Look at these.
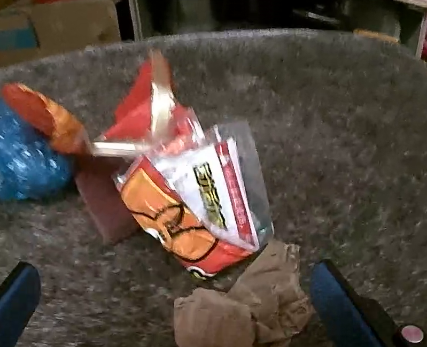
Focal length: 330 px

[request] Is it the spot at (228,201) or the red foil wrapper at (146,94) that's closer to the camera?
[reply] spot at (228,201)
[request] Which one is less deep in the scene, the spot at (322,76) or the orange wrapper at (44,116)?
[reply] orange wrapper at (44,116)
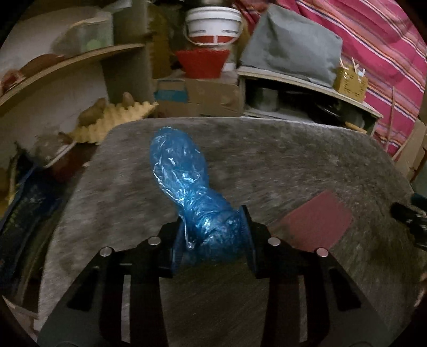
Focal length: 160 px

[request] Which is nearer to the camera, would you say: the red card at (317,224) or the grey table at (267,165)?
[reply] red card
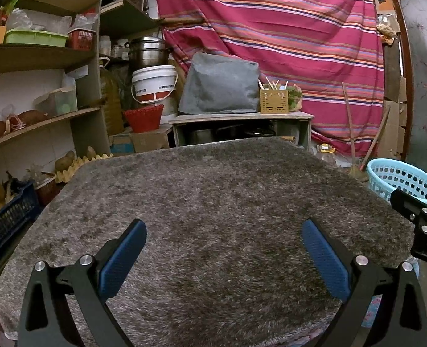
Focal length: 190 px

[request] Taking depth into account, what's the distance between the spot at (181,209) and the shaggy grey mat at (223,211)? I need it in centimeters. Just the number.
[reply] 7.4
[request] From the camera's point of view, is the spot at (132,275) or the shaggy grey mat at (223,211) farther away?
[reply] shaggy grey mat at (223,211)
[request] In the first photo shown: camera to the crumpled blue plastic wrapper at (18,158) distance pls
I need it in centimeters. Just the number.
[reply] 17.3
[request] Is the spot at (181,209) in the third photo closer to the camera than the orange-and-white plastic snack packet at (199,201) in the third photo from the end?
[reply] No
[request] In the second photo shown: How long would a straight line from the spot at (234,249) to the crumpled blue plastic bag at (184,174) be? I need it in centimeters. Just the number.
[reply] 6.7
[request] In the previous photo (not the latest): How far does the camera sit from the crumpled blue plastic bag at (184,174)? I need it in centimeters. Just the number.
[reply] 12.7
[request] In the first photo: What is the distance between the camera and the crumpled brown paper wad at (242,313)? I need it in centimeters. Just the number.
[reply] 11.9
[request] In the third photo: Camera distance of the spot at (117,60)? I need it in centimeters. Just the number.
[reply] 101.4
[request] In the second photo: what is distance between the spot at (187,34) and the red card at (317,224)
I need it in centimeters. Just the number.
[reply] 97.3
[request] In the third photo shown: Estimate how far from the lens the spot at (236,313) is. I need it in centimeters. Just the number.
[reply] 14.4
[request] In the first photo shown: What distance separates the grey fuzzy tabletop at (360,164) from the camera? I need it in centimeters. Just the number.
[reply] 22.5
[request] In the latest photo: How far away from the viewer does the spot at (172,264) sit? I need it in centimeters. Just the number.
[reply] 20.8
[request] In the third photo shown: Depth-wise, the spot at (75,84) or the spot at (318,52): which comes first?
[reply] spot at (75,84)
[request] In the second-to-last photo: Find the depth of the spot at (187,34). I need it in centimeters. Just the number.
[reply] 65.4
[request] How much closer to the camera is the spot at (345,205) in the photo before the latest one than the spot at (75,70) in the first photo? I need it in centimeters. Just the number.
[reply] 14.5
